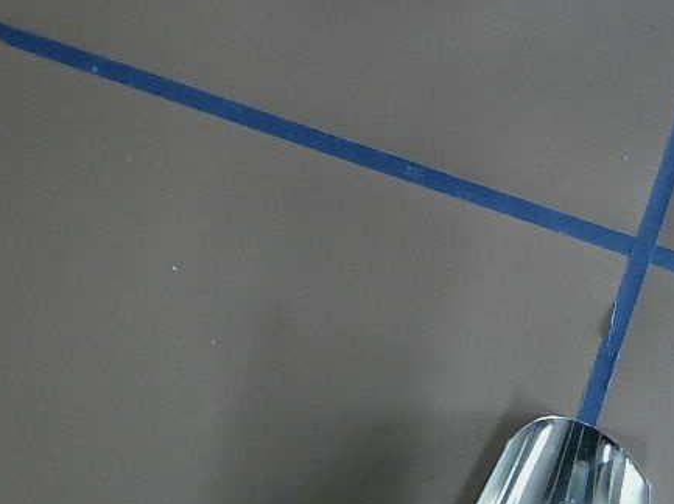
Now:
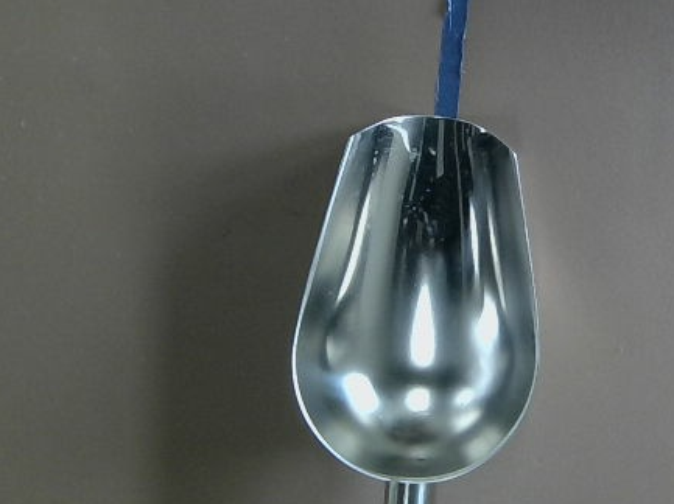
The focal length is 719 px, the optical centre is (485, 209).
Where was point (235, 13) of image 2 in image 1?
[426, 291]
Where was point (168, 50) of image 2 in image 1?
[360, 309]
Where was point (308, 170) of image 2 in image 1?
[453, 442]
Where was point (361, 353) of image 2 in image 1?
out of view
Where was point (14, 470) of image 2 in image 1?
out of view
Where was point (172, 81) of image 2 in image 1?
[355, 336]
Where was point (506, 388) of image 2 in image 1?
out of view
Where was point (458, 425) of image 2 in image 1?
out of view
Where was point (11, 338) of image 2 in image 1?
out of view
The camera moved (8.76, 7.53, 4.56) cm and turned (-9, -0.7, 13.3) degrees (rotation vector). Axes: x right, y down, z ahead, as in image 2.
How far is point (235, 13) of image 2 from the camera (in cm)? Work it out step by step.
In image 1: (426, 291)
Lens distortion: small
Corrected for the turn = (426, 291) rotated by (9, 0.7, -13.3) degrees = (442, 189)
Disparity in x = 442 - 235 = 207 px
Pixels from centre = 442 - 485 = -43 px
Depth = (focal length · move right - pixels from centre · move ahead) / disparity = (719 · 8.76 - (-43) · 4.56) / 207 = (6298.44 - (-196.08)) / 207 = 6494.52 / 207 = 31.4 cm
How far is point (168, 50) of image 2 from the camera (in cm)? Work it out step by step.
In image 1: (360, 309)
Lens distortion: small
Corrected for the turn = (360, 309) rotated by (9, 0.7, -13.3) degrees = (383, 221)
Disparity in x = 383 - 168 = 215 px
Pixels from centre = 383 - 485 = -102 px
Depth = (focal length · move right - pixels from centre · move ahead) / disparity = (719 · 8.76 - (-102) · 4.56) / 215 = (6298.44 - (-465.12)) / 215 = 6763.56 / 215 = 31.5 cm
